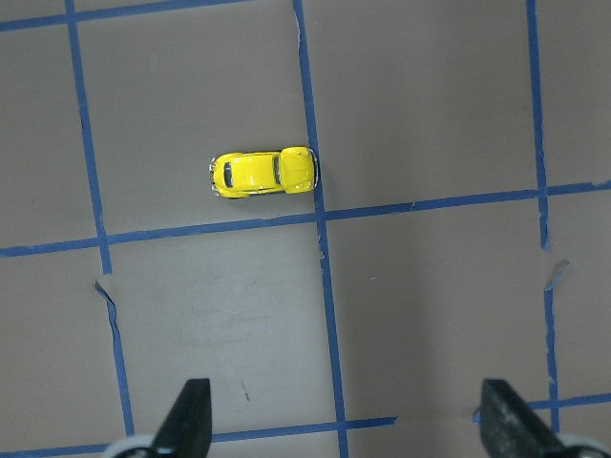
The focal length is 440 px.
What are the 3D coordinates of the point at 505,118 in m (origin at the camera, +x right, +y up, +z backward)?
(0.211, 0.120, -0.474)

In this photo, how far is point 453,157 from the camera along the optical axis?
47.8cm

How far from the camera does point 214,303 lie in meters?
0.494

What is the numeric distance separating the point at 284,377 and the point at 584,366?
13.35 inches

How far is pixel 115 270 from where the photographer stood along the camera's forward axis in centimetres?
49.1

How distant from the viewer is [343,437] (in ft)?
1.662

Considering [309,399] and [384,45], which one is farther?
[309,399]

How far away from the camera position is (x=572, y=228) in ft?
1.586

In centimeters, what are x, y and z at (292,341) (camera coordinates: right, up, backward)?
(-1.7, -12.4, -49.7)

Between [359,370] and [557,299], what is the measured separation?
9.19 inches

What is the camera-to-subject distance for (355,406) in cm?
50.3

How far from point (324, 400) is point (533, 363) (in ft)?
0.784

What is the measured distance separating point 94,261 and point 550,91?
52.7cm

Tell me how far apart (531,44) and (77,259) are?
0.541m

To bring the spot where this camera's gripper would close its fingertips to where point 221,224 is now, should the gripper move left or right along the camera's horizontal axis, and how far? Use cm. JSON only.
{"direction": "left", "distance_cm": 10.7}

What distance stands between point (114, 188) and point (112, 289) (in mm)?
112

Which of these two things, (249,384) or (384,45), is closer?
(384,45)

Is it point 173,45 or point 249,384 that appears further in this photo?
point 249,384

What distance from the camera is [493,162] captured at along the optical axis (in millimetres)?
478

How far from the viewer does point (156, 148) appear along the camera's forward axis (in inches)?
18.86

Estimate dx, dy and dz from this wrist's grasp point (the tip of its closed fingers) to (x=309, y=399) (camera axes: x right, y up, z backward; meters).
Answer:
(-0.010, -0.134, -0.343)

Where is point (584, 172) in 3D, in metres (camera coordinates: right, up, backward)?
(0.299, 0.063, -0.478)

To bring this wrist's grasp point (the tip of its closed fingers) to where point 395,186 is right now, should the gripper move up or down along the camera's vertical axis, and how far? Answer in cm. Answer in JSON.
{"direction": "up", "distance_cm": 10.6}

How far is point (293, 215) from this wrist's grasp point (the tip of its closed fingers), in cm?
33.4

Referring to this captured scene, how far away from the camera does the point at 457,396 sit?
0.501 meters
